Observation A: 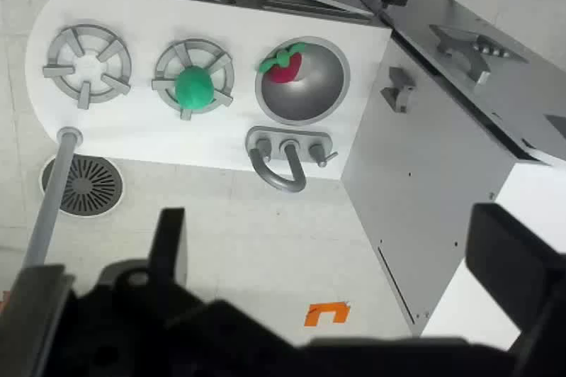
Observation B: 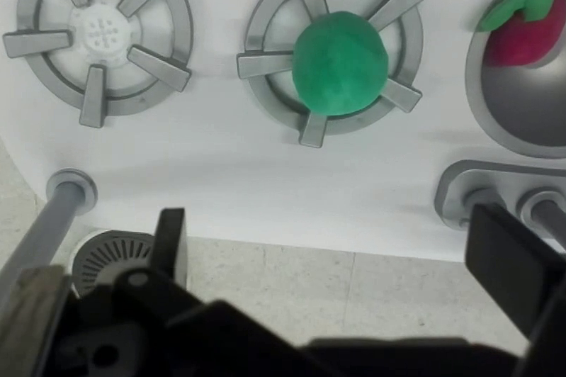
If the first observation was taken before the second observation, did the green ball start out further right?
no
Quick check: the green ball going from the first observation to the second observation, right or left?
right
